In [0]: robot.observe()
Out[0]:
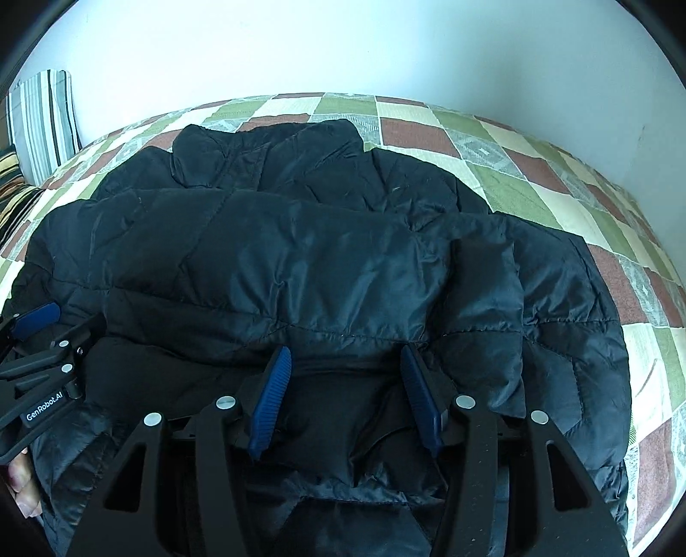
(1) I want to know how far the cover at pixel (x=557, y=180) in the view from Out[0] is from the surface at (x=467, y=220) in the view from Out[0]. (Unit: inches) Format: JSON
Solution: {"value_in": 13.6}
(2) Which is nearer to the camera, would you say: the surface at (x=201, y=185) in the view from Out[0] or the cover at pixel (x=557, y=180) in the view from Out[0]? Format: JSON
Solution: {"value": "surface at (x=201, y=185) in the view from Out[0]"}
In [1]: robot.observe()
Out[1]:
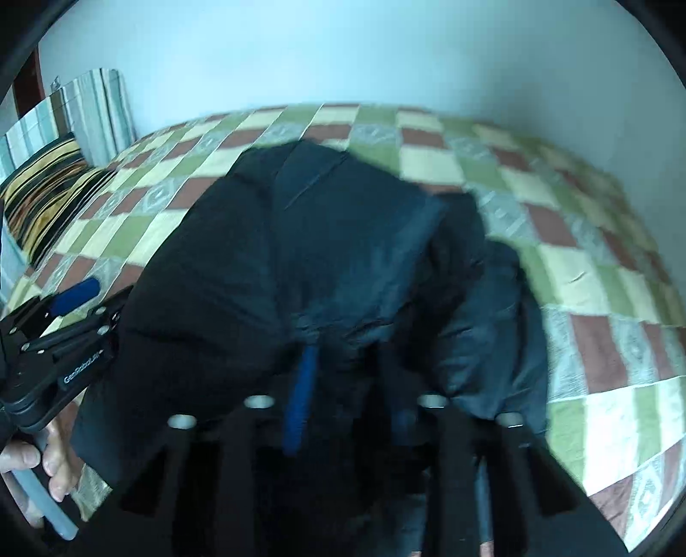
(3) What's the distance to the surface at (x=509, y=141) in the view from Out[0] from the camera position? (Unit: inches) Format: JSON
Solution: {"value_in": 14.3}
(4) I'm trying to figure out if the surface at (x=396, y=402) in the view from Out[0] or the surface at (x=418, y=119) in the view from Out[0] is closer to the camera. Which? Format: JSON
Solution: {"value": "surface at (x=396, y=402) in the view from Out[0]"}
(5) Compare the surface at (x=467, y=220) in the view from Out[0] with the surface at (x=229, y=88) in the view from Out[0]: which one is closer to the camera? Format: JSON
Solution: {"value": "surface at (x=467, y=220) in the view from Out[0]"}
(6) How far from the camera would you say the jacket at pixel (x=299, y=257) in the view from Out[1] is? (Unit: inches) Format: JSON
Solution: {"value_in": 5.4}
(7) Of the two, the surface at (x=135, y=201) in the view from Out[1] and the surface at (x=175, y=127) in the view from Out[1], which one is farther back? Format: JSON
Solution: {"value": "surface at (x=175, y=127) in the view from Out[1]"}
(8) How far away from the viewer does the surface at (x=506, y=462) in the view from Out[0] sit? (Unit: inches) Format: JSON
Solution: {"value_in": 2.1}
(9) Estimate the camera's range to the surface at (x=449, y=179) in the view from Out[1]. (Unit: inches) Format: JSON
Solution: {"value_in": 14.8}
